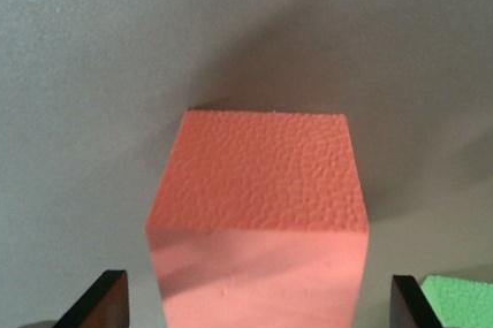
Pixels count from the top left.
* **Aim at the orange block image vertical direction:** up
